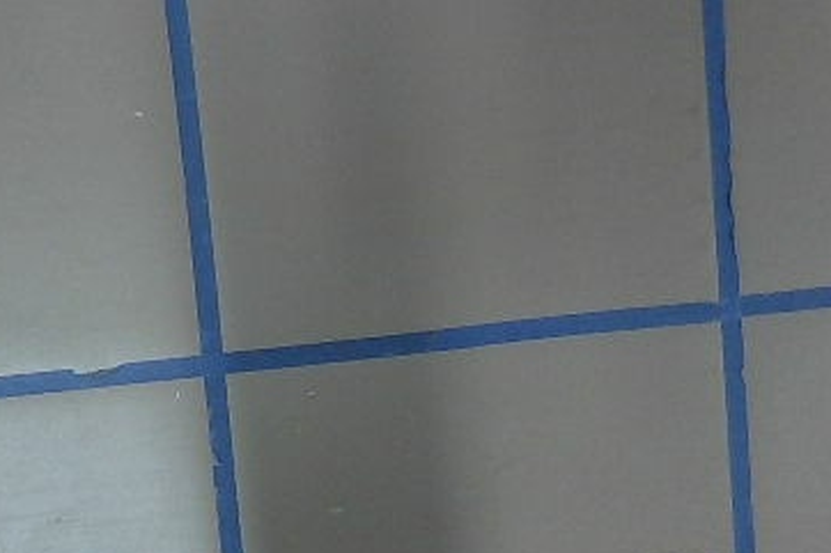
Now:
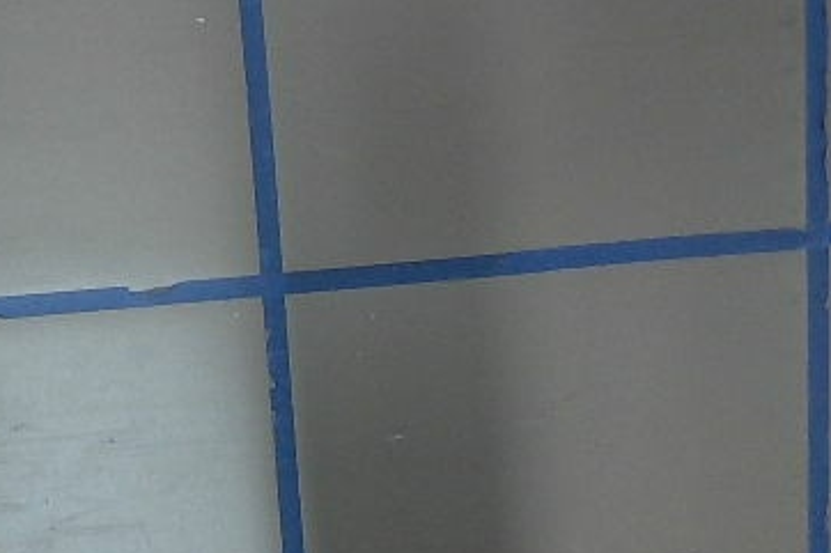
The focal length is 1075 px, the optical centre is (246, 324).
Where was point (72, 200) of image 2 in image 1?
[17, 287]
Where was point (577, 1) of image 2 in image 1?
[495, 92]
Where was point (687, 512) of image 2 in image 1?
out of view
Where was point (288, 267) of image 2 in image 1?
[228, 347]
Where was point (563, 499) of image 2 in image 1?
out of view
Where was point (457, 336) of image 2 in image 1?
[393, 411]
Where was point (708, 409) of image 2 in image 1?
[635, 476]
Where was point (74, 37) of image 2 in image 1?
[18, 132]
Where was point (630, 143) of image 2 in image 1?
[550, 224]
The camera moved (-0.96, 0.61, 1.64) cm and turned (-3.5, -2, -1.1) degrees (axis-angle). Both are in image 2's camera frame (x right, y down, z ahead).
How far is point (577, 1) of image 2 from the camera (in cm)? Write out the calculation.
Match in image 1: (495, 92)
Lens distortion: small
With the camera's turn undone = (495, 92) rotated by (3.5, 2, 1.1) degrees = (544, 25)
Parallax in x = 544 - 577 = -33 px
Pixels from centre = 544 - 246 = 298 px
Depth = (focal length × move right - pixels from centre × move ahead) / parallax = (1075 × (-0.96) - 298 × 1.64) / (-33) = (-1032 - 488.72) / (-33) = -1520.72 / (-33) = 46.1 cm
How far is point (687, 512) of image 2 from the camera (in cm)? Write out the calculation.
Match in image 1: out of view, so can't triangulate
Depth by eye ≈ 48.6 cm
